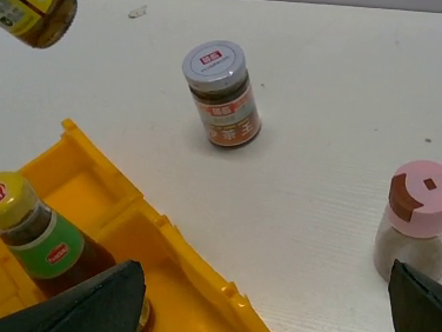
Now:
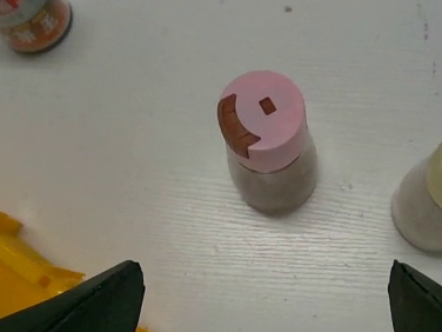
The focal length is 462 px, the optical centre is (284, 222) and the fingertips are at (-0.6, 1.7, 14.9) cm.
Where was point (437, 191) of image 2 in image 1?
out of view
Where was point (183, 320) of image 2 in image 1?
out of view
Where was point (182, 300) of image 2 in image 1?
out of view
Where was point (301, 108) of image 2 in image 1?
out of view
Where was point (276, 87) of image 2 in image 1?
[438, 173]
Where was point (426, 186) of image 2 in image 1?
out of view
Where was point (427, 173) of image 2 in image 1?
out of view
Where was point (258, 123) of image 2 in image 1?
[422, 194]
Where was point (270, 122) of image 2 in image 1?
[431, 195]
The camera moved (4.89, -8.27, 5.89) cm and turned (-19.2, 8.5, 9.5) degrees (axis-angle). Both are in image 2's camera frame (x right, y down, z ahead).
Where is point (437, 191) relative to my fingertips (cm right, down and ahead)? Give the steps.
In image 1: out of view, so can't triangulate
Depth ≈ 24.7 cm
Right of the camera = (x − centre x) × depth ÷ focal length = (437 − 284) × 24.7 ÷ 462 = 8.2 cm
Down from the camera = (y − centre y) × depth ÷ focal length = (191 − 222) × 24.7 ÷ 462 = -1.7 cm
From the fingertips = (right, down, depth) − fingertips = (8.2, -1.7, 24.7) − (-0.6, 1.7, 14.9) = (8.8, -3.4, 9.8) cm
Between the fingers? no
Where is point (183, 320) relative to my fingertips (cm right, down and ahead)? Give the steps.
In image 1: out of view, so can't triangulate
Depth ≈ 32.7 cm
Right of the camera = (x − centre x) × depth ÷ focal length = (183 − 284) × 32.7 ÷ 462 = -7.1 cm
Down from the camera = (y − centre y) × depth ÷ focal length = (320 − 222) × 32.7 ÷ 462 = 6.9 cm
From the fingertips = (right, down, depth) − fingertips = (-7.1, 6.9, 32.7) − (-0.6, 1.7, 14.9) = (-6.5, 5.2, 17.8) cm
Between the fingers? no
